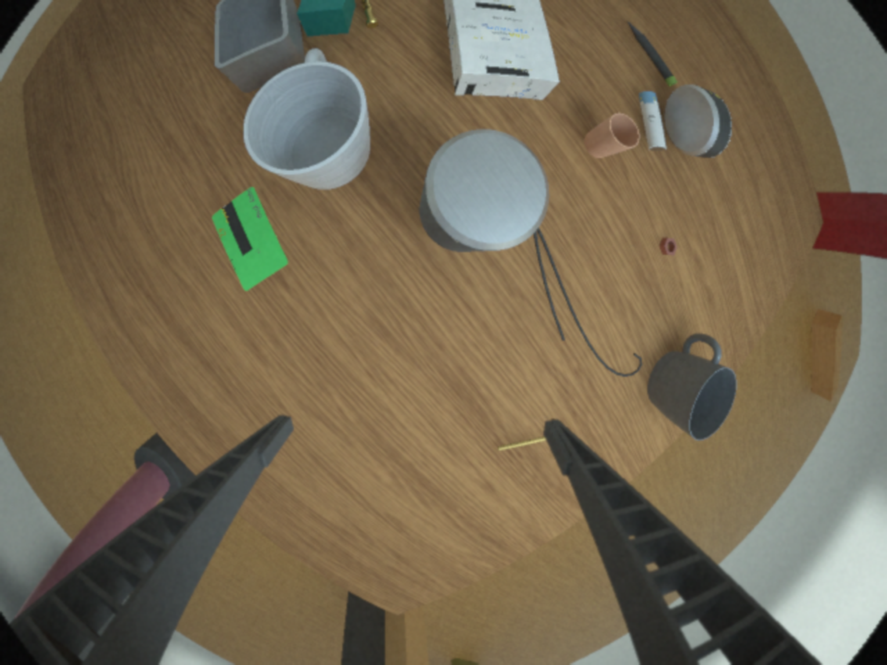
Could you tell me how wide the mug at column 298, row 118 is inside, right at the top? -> approximately 82 mm
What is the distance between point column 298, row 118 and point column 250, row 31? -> approximately 161 mm
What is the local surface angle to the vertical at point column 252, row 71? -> approximately 0°
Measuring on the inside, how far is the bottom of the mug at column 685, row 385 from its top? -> approximately 79 mm
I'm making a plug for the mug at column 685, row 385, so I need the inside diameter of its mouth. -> approximately 85 mm
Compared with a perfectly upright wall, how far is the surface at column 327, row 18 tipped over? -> approximately 0°
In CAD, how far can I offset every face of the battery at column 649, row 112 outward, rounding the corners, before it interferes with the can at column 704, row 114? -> approximately 16 mm
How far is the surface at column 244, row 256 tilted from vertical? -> approximately 90°
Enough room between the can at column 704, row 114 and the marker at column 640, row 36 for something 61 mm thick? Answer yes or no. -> no
